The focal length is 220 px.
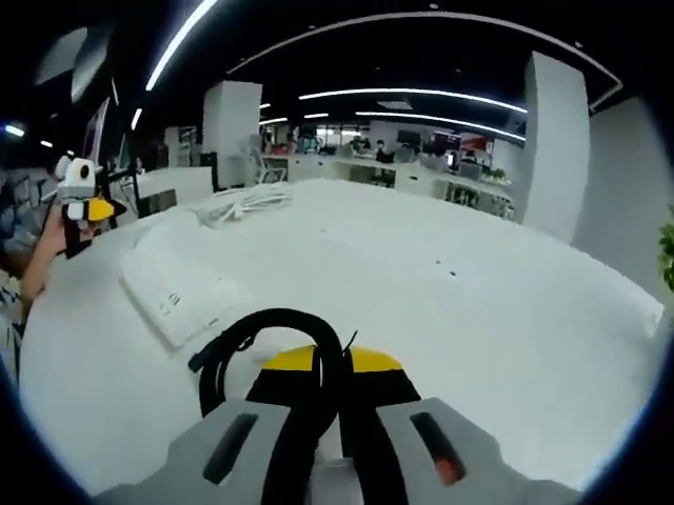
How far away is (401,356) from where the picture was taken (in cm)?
15.5

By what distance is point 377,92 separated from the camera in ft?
11.84

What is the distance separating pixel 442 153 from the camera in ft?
13.21

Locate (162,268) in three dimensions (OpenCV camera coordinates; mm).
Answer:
(-245, 23, 248)

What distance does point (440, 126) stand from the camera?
3.86 m

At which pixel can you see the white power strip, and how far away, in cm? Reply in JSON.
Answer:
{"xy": [179, 300], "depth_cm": 19.7}

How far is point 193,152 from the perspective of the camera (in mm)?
3888

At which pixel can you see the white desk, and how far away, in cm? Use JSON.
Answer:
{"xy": [442, 263], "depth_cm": 29.8}

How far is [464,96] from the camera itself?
269.8cm

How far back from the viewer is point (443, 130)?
386.6 cm

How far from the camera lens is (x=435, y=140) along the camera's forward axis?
13.218 ft

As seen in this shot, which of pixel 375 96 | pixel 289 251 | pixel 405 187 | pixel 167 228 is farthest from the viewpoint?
pixel 375 96

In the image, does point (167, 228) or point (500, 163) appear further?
point (500, 163)

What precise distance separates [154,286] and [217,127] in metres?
4.43

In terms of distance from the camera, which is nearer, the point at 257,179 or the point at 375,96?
the point at 257,179

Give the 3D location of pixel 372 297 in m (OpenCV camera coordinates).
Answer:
(0.038, 0.046, 0.225)

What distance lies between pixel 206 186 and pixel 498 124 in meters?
5.03

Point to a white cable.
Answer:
(248,200)

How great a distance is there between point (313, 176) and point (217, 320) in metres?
2.66

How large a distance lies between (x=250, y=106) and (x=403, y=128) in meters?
3.32
